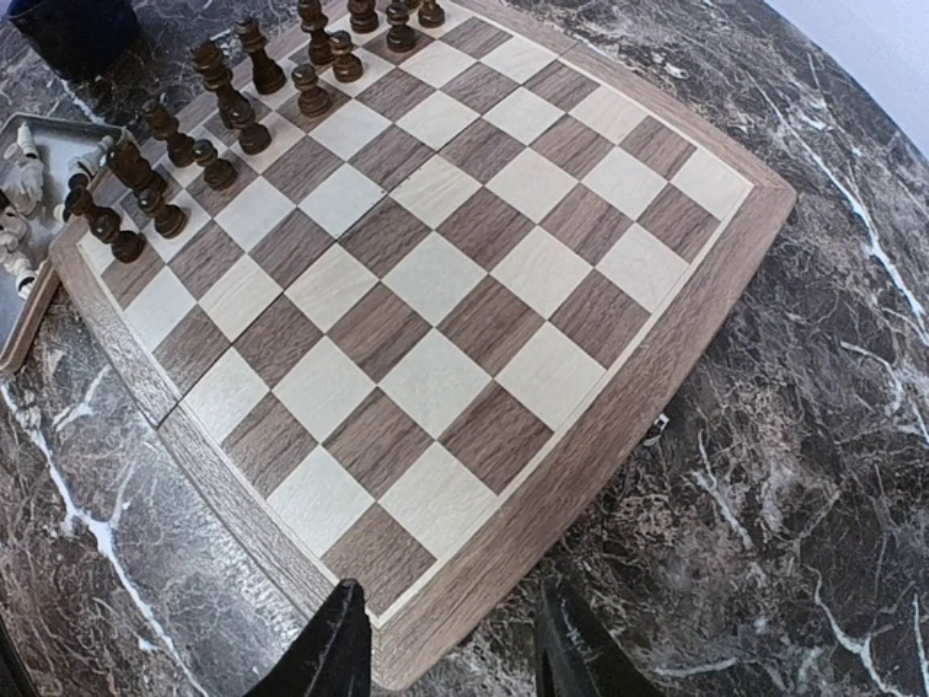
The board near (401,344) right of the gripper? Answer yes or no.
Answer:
no
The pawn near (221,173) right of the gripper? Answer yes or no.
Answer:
no
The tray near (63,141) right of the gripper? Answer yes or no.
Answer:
no
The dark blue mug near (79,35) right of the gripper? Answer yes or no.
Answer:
no
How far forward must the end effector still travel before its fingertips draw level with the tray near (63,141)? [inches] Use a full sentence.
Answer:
Looking down the gripper's axis, the fingertips are behind the tray near (63,141) by 9.5 in.
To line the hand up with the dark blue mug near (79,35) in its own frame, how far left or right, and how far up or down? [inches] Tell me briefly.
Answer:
You'd move 10.9 in left and 7.5 in up.
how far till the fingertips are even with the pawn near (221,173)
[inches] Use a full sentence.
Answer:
To be level with the pawn near (221,173), the gripper must still advance 6.3 in.
